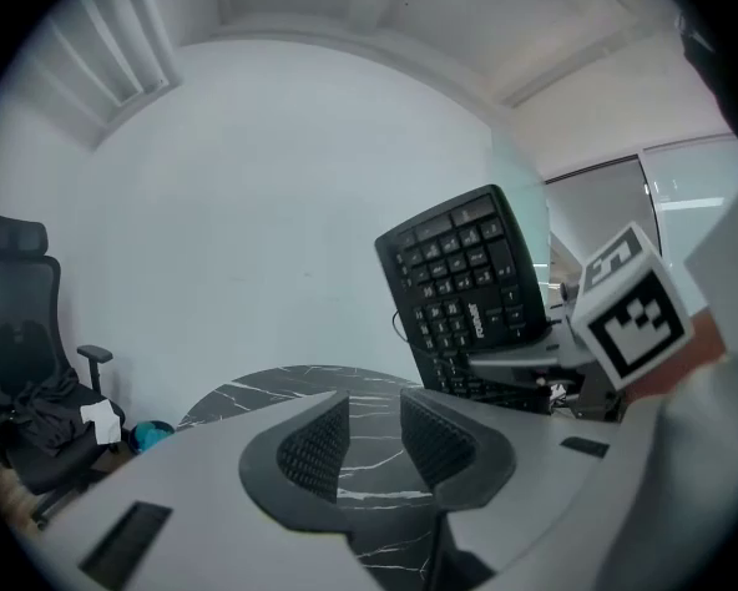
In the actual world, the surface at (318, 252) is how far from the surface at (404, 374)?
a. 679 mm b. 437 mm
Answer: a
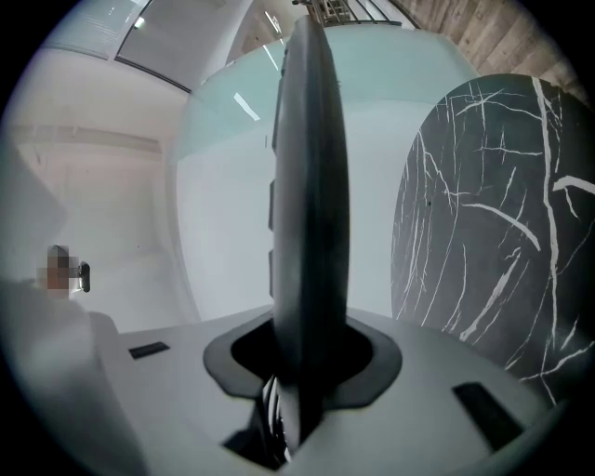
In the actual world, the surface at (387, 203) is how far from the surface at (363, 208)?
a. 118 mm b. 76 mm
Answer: a
